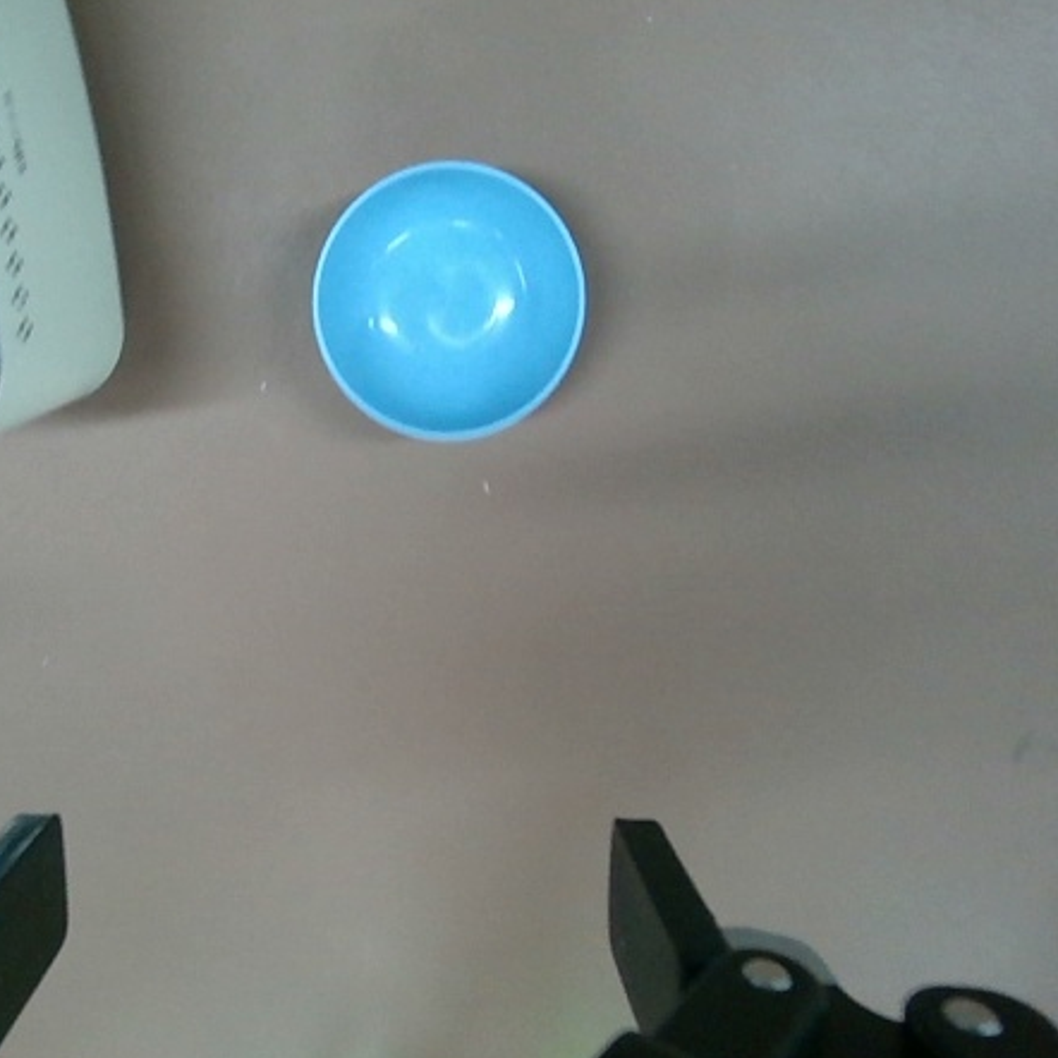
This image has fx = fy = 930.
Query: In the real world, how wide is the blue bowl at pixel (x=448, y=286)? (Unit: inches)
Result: 5.5 inches
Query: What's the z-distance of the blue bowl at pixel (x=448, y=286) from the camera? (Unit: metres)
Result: 0.491 metres
